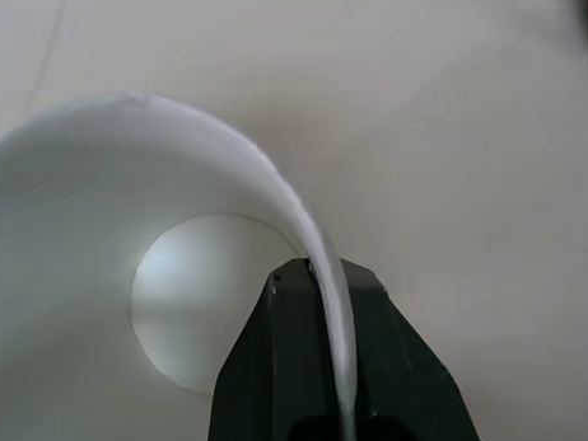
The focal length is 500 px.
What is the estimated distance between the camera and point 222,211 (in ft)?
0.438

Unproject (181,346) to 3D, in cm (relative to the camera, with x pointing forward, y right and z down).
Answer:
(13.6, -3.1, 3.5)

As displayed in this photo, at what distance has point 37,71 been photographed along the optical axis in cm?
24.9

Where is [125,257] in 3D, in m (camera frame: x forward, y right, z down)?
(0.130, -0.045, 0.010)

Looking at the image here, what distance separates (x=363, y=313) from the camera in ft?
0.226

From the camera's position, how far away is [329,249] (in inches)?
2.82

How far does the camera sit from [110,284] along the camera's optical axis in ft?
0.418

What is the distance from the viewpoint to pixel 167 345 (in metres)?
0.136

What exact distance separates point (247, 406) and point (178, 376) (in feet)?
0.269

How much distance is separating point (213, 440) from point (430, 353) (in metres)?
0.029

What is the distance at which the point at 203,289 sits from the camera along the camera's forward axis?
13.7cm

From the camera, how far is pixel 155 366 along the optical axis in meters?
0.136

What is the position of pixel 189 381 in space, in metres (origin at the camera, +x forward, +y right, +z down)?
(0.134, -0.029, 0.044)

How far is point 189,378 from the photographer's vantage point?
0.134 m
